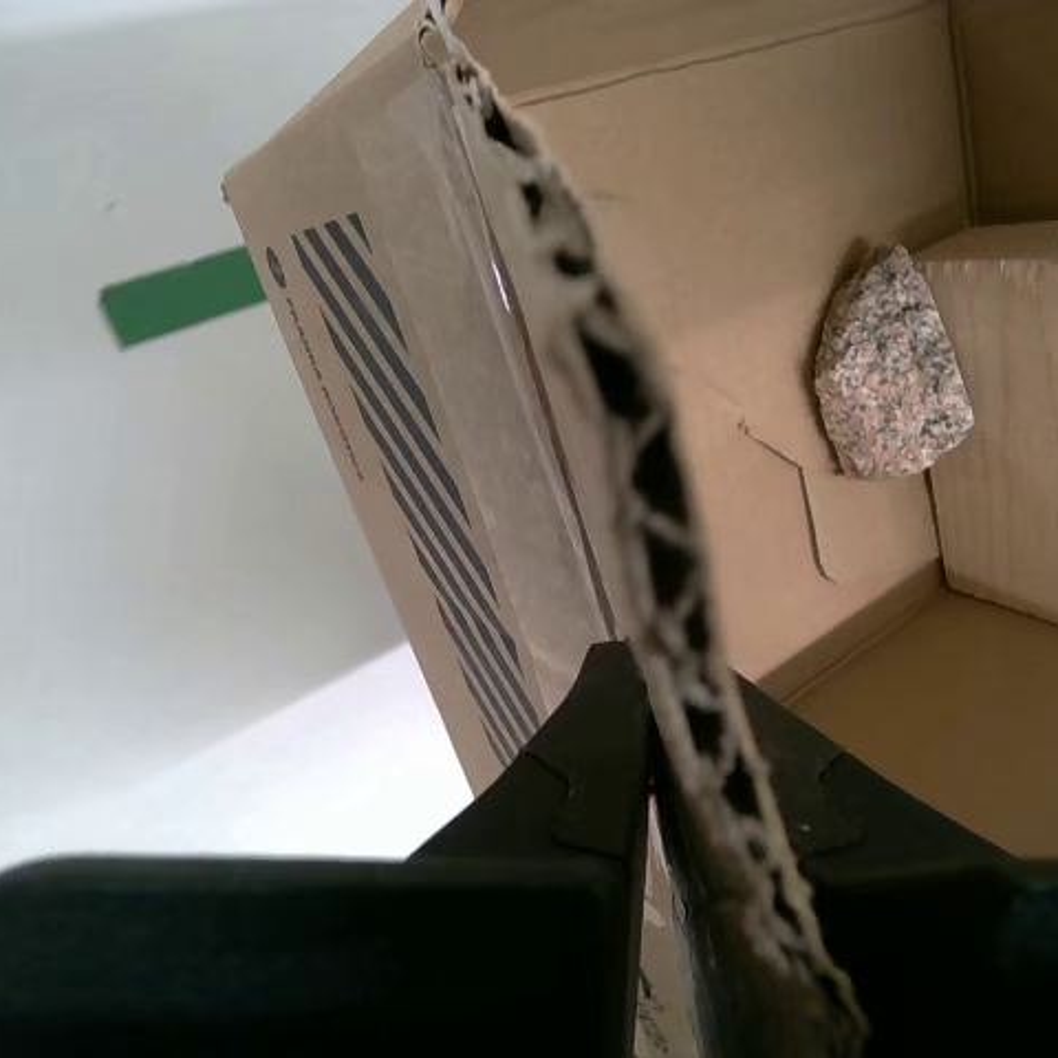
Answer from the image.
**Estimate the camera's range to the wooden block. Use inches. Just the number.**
10.4

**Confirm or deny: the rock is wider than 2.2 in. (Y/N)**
N.

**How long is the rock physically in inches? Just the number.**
2.4

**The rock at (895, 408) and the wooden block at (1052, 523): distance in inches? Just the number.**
2.5

